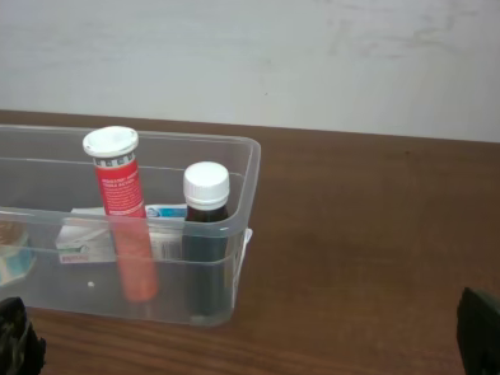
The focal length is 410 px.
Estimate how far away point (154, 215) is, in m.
0.38
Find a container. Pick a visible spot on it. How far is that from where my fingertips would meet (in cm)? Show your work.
Where the fingertips would meet: at (225, 320), depth ≈ 9.5 cm
Container: at (33, 162), depth ≈ 40.0 cm
Ahead = object depth − fingertip depth = 40.0 − 9.5 = 30.5 cm
Right of the fingertips ≈ -18.7 cm
Down from the fingertips ≈ -4.1 cm
Straight-line distance = √(ahead² + right² + down²) = √(30.5² + (-18.7)² + (-4.1)²) = 36.0 cm
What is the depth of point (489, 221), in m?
0.42
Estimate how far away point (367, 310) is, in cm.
32.1
